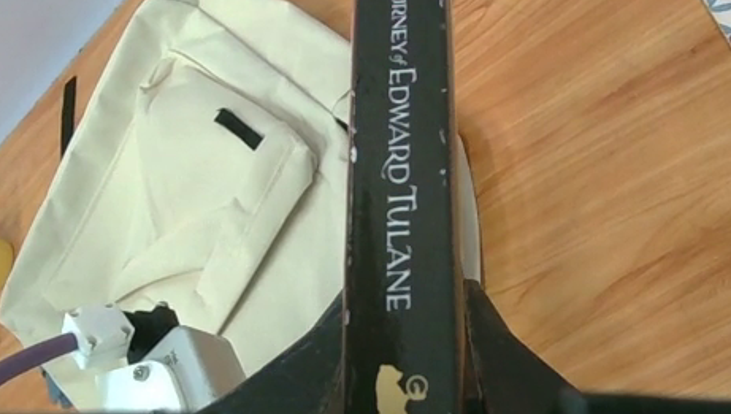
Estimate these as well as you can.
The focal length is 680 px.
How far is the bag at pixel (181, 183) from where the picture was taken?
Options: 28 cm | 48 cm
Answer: 48 cm
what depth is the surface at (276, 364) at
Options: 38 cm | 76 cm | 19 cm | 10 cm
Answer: 10 cm
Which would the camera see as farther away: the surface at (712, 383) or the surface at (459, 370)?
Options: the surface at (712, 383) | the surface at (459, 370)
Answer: the surface at (712, 383)
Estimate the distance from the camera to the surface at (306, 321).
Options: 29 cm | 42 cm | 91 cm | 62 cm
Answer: 42 cm
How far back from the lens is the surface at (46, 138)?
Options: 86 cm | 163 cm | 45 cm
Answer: 86 cm
